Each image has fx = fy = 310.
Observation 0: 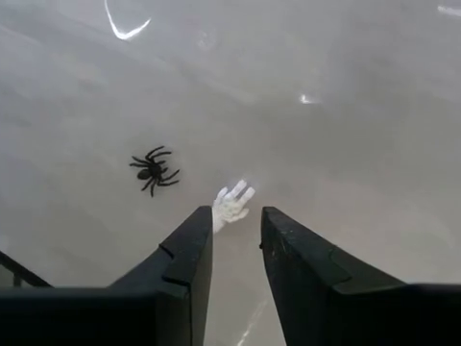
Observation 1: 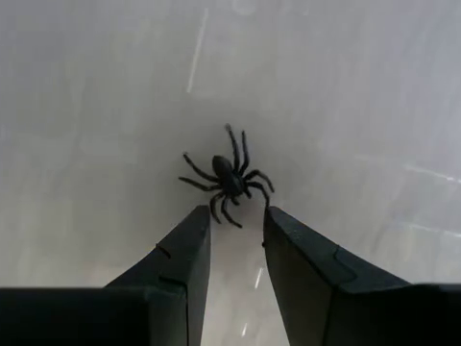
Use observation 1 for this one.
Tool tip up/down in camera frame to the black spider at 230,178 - up
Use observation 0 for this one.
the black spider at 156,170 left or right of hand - left
